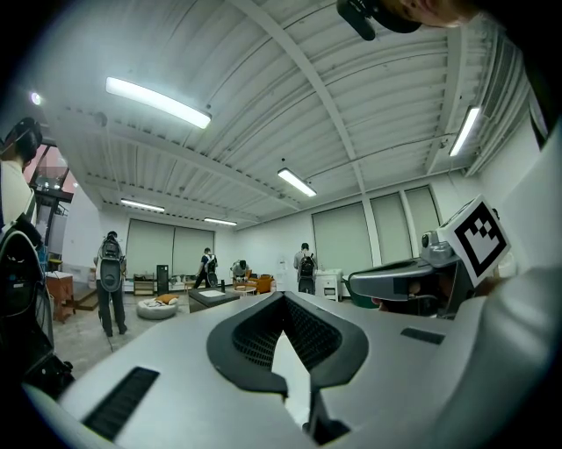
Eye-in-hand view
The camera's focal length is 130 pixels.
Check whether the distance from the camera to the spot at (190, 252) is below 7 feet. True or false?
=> False
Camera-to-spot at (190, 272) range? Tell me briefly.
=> Looks like 15.1 feet.
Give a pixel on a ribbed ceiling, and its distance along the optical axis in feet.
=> (264, 106), 4.1 feet
